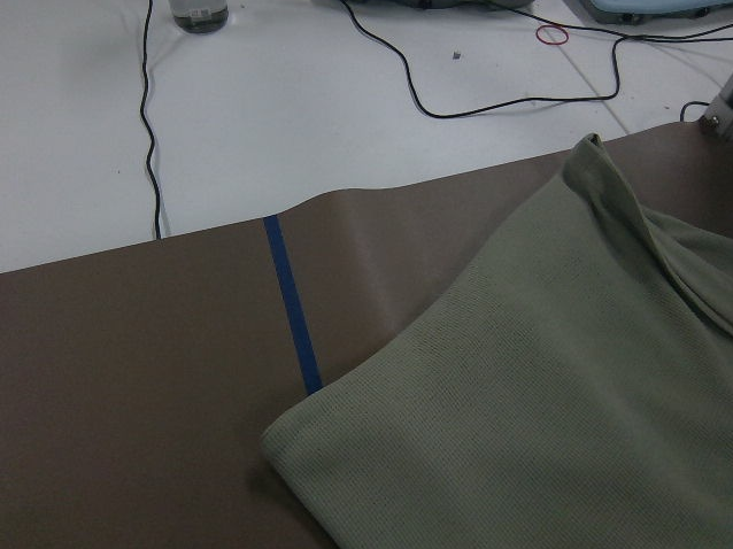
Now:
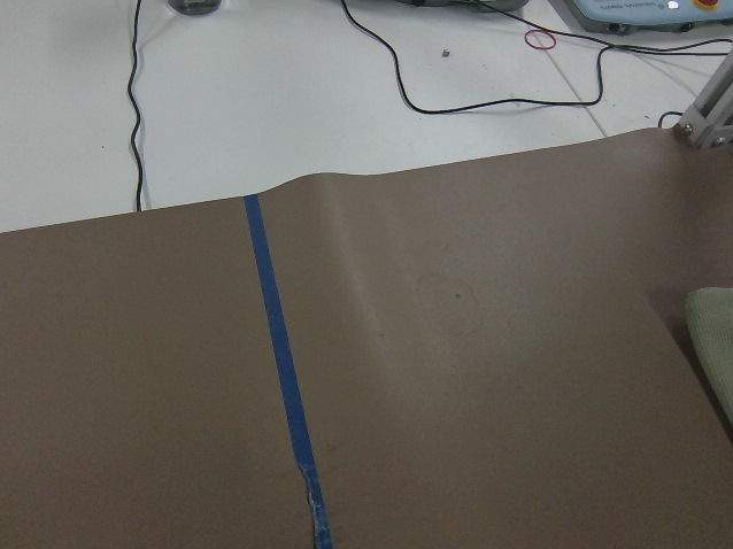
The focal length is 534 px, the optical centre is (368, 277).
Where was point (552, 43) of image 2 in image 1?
[564, 37]
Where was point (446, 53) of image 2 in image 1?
[457, 55]
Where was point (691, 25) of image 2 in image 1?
[707, 10]
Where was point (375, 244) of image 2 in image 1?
[398, 259]
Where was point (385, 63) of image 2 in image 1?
[396, 70]
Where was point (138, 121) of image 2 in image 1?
[152, 144]
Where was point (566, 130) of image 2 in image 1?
[585, 127]
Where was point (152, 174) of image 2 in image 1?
[169, 198]
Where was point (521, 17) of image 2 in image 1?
[530, 14]
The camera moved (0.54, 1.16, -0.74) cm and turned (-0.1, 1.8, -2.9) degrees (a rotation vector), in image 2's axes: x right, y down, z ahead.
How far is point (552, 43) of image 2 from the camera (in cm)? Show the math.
Same point in image 1: (564, 37)
Lens distortion: small
Corrected for the turn = (564, 37) rotated by (0.1, -1.8, 2.9) degrees = (557, 48)
Parallax in x = 557 - 552 = 5 px, too small to triangulate
Depth by eye ≈ 69.8 cm
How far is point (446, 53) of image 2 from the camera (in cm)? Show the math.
Same point in image 1: (457, 55)
Lens distortion: small
Corrected for the turn = (457, 55) rotated by (0.1, -1.8, 2.9) degrees = (451, 59)
Parallax in y = 59 - 53 = 6 px, too small to triangulate
Depth by eye ≈ 67.1 cm
